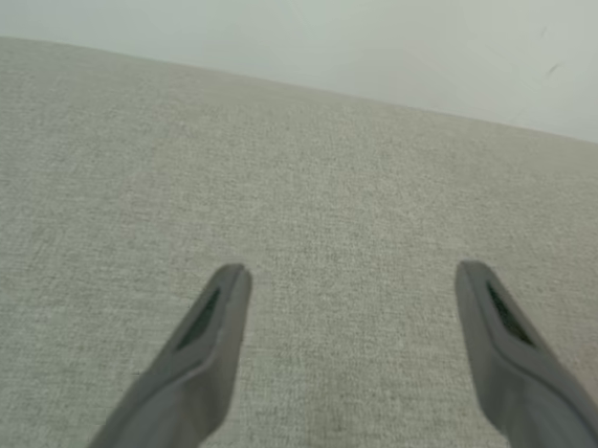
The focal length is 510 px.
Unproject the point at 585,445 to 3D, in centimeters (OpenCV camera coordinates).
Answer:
(3.7, 2.8, 6.1)

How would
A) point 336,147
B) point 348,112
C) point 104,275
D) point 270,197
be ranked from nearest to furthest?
point 104,275, point 270,197, point 336,147, point 348,112

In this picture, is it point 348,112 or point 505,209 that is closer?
point 505,209

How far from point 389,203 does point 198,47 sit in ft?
1.299

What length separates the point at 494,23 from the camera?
54.9 cm

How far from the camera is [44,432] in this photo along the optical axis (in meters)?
0.148

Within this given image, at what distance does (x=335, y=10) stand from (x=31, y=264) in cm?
44.8

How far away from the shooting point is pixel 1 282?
7.44 inches

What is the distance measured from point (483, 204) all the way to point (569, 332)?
0.295ft

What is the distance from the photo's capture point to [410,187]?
0.275m

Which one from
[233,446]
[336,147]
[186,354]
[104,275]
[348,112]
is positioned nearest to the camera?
[186,354]

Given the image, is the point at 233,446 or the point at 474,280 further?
the point at 233,446

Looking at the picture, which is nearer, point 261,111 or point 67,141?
point 67,141

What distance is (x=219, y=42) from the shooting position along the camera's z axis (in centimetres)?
57.1

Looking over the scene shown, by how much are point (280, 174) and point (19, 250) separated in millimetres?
123

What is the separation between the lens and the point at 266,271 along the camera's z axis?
20.8 cm

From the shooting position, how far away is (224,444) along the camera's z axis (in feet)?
0.498

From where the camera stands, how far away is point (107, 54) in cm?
39.3

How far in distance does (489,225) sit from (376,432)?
0.138m

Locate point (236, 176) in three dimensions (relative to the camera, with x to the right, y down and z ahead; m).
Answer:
(-0.031, -0.024, 0.261)

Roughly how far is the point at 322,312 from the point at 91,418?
0.279 ft

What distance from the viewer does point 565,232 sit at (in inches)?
10.33

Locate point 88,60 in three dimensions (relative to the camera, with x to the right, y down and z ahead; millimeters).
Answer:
(-145, -114, 368)
